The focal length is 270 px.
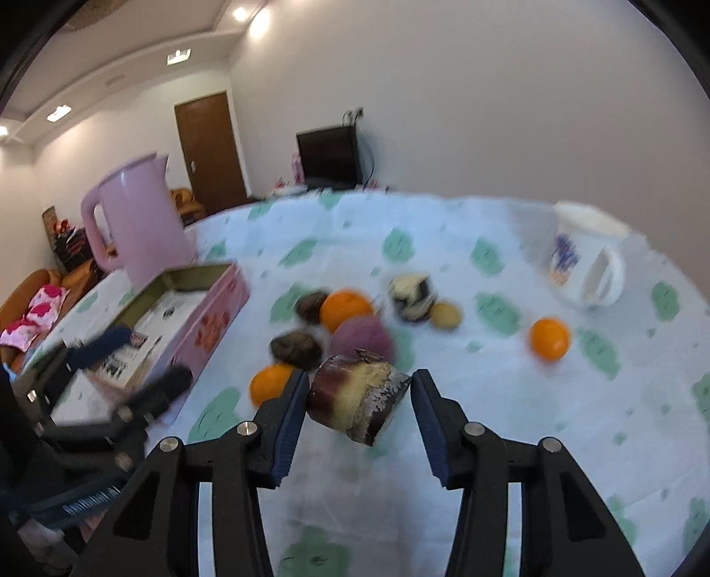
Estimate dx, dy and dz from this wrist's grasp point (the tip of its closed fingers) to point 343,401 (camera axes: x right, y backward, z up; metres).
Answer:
(-0.007, 0.024, -0.002)

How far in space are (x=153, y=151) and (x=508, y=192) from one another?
4.438 meters

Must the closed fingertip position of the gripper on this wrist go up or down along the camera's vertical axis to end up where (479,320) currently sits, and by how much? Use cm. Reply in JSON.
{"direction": "up", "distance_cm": 2.3}

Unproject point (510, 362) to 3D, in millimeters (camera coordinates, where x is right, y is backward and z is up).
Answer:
(126, -198, -47)

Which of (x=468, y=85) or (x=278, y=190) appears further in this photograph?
(x=278, y=190)

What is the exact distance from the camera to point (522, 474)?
2.36 inches

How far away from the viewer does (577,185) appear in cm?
77.2

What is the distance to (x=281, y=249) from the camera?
0.414 m

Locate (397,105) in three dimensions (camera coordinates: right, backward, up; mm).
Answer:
(227, -1275, 1175)

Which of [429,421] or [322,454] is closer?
[429,421]

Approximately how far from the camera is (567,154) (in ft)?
2.419

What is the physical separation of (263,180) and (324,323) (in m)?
3.710

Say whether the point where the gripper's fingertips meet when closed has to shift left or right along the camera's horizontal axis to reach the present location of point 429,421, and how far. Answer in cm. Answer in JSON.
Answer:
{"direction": "right", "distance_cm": 2.4}

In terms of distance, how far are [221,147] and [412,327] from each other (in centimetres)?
452.7

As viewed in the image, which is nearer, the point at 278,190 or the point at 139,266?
the point at 139,266

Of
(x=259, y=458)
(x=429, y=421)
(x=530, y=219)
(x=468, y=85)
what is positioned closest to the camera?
(x=259, y=458)

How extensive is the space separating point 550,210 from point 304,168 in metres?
2.210

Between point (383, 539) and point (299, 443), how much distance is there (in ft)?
0.284

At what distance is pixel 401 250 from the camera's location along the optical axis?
0.366 m

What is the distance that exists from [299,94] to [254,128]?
134.0 centimetres

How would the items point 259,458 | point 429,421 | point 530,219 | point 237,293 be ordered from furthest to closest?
point 530,219
point 237,293
point 429,421
point 259,458

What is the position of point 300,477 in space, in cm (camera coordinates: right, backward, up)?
(-3.7, -14.5, -10.9)

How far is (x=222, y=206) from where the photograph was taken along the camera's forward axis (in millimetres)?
3784

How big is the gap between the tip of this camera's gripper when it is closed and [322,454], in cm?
7.2

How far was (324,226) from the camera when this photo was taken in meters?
0.410

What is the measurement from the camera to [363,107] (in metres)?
1.466

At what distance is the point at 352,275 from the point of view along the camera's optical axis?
1.093 feet
